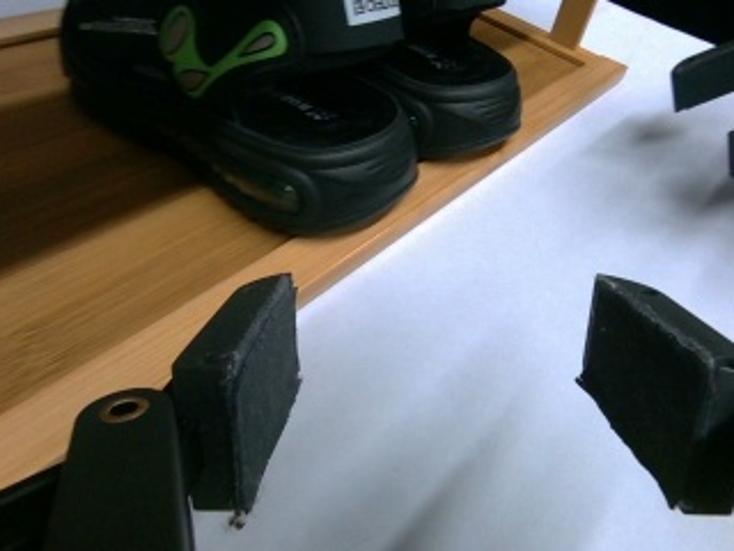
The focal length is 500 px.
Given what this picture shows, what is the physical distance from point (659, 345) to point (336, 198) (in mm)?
117

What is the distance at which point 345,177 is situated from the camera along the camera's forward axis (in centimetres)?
17.0

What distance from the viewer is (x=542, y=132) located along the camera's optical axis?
0.854ft

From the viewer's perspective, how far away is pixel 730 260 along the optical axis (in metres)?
0.21

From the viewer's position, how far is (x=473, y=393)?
6.27 inches

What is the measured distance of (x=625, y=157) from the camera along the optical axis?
262 millimetres

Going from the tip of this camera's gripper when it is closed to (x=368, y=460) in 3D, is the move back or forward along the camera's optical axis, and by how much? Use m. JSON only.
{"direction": "forward", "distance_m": 0.029}

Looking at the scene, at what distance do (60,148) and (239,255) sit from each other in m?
0.09

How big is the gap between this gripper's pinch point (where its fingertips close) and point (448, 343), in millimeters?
62

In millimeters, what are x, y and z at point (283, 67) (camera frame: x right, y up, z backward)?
(-26, 64, -155)

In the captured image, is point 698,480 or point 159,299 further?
point 159,299

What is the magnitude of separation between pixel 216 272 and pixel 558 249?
0.453ft

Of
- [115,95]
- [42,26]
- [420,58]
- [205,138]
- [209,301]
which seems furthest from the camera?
[42,26]

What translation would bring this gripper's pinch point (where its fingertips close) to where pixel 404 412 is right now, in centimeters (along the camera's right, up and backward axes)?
(-0.5, -3.4, -4.0)

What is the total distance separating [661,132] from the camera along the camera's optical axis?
283mm

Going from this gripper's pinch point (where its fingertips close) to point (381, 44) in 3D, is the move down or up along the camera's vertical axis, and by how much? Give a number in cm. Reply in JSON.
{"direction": "up", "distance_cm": 8.1}

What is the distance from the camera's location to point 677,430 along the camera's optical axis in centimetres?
7.1

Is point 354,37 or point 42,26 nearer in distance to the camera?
point 354,37

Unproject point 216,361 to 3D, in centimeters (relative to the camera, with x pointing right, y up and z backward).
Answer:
(-2.0, -1.2, -6.9)

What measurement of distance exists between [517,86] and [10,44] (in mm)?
246

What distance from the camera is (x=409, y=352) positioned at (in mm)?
167

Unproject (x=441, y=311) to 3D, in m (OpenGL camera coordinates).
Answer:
(0.027, -0.013, -0.180)

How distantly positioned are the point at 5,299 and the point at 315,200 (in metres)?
0.10

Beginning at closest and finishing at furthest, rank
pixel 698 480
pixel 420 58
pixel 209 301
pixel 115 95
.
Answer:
pixel 698 480, pixel 209 301, pixel 115 95, pixel 420 58

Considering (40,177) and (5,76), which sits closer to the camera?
(40,177)

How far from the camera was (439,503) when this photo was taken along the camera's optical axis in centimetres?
13.6

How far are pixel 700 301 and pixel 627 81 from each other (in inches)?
7.62
